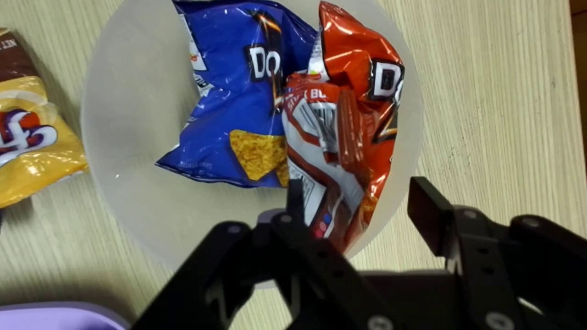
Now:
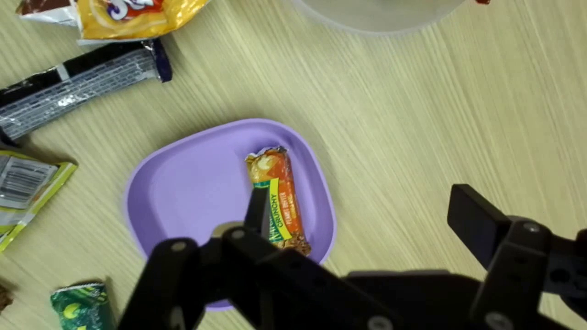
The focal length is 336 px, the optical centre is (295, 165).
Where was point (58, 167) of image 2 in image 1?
out of view
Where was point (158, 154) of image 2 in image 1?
out of view
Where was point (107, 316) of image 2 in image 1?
out of view
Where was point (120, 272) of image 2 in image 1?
out of view
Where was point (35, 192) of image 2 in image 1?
out of view
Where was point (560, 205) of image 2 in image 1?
out of view
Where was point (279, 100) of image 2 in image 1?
[135, 280]
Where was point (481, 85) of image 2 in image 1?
hidden
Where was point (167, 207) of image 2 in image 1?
out of view
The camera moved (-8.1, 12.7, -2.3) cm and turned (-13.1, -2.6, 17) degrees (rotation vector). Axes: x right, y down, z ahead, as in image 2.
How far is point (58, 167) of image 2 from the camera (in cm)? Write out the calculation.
Same point in image 1: out of view, so can't triangulate
Depth ≈ 29.7 cm
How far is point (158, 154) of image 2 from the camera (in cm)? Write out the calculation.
Same point in image 1: out of view, so can't triangulate
Depth ≈ 31.1 cm
